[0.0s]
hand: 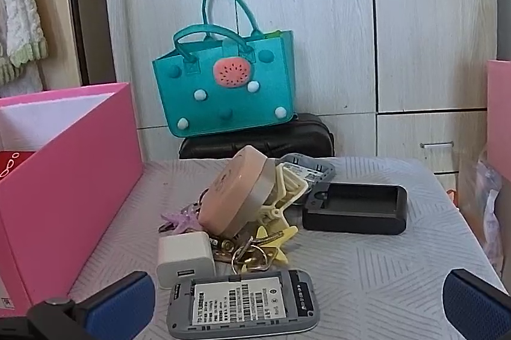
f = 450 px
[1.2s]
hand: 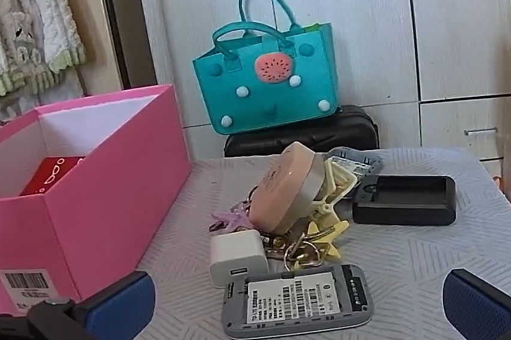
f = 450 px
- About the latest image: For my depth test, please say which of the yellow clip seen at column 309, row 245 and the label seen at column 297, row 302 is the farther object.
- The yellow clip
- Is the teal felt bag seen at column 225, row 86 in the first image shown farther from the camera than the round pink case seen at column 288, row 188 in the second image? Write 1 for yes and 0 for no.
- 1
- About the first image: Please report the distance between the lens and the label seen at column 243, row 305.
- 0.292m
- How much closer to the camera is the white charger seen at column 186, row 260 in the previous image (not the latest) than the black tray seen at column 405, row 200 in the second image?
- 0.082m
